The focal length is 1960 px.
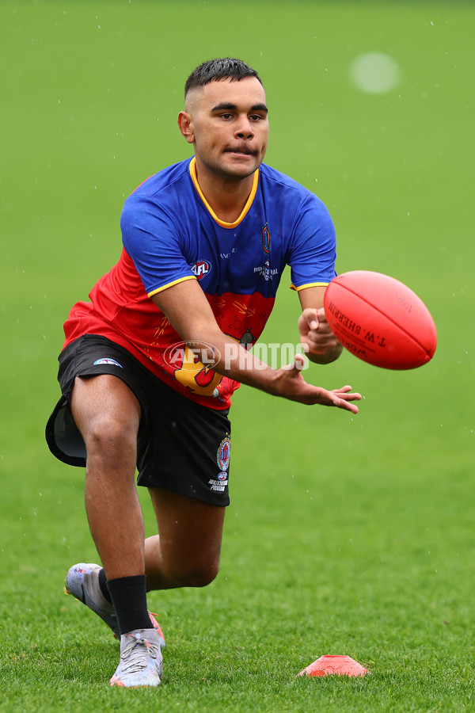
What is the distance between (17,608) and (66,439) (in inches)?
93.7

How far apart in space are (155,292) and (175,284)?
4.6 inches

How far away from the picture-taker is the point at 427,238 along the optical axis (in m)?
42.0

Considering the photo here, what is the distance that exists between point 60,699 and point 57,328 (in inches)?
888

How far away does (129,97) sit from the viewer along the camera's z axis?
57.0 m

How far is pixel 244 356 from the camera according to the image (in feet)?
24.9

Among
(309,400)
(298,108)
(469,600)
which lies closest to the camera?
(309,400)

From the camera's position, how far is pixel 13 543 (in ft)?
45.8

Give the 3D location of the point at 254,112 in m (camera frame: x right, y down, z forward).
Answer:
(0.07, -1.04, 8.34)

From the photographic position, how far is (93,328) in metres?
8.91

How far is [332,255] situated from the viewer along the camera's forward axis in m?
8.73

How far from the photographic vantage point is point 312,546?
14508 mm

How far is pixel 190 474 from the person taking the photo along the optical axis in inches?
356

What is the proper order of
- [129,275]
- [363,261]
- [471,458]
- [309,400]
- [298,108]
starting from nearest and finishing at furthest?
[309,400] < [129,275] < [471,458] < [363,261] < [298,108]

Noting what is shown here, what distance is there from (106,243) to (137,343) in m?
31.1

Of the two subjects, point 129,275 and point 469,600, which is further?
point 469,600

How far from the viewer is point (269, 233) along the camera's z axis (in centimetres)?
862

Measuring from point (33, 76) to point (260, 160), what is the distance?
49.6 meters

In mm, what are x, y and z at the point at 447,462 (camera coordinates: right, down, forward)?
(2059, 1035, 19172)

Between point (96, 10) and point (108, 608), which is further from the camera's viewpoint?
point (96, 10)

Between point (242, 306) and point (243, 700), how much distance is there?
2.22 meters

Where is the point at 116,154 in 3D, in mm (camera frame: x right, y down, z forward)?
(-3174, -5318, 51469)

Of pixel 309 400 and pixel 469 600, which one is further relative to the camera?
pixel 469 600
